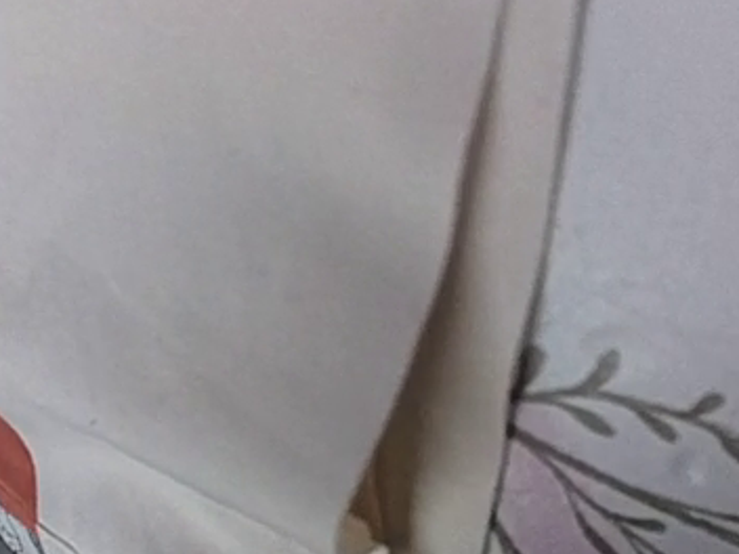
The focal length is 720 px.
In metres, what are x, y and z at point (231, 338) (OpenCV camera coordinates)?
(-0.013, 0.006, 0.067)

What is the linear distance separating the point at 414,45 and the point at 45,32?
0.136ft

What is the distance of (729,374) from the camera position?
41 millimetres

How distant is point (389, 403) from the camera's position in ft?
0.194

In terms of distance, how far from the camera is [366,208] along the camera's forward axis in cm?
5.2

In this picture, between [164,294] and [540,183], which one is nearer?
[540,183]

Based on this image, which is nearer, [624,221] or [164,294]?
[624,221]

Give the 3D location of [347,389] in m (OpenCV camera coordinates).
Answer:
(-0.002, 0.010, 0.061)

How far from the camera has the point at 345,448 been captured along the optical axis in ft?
0.212

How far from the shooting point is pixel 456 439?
59 millimetres

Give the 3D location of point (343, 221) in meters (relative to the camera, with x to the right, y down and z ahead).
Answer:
(-0.002, -0.004, 0.053)

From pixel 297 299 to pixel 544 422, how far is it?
0.023 metres

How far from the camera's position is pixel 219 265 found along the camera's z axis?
63 mm

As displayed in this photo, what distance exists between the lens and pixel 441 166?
0.047 m

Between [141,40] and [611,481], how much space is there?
52mm

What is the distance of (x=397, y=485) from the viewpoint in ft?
0.217

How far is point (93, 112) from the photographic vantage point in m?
0.064

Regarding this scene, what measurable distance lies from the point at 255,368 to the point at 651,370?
37 mm
